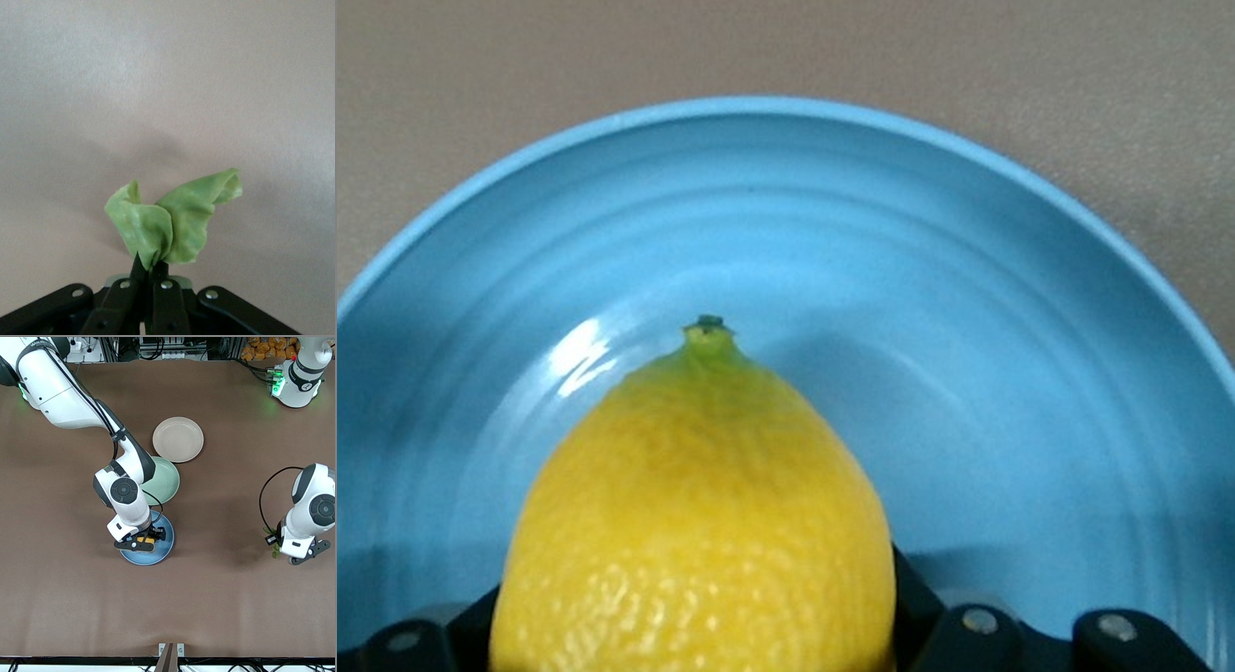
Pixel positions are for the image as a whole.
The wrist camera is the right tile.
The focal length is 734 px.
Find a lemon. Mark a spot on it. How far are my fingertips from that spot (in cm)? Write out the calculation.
Where the fingertips would meet: at (724, 539), depth ≈ 16.4 cm
Lemon: at (697, 544), depth ≈ 9.3 cm
Ahead = object depth − fingertip depth = 9.3 − 16.4 = -7.1 cm
Right of the fingertips ≈ 0.1 cm
Down from the fingertips ≈ -2.5 cm
Distance = √(ahead² + right² + down²) = √((-7.1)² + 0.1² + (-2.5)²) = 7.5 cm
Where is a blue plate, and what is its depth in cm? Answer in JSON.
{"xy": [1071, 381], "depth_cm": 13.9}
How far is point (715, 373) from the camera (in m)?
0.118
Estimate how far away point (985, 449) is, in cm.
14.3
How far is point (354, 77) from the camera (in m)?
0.168
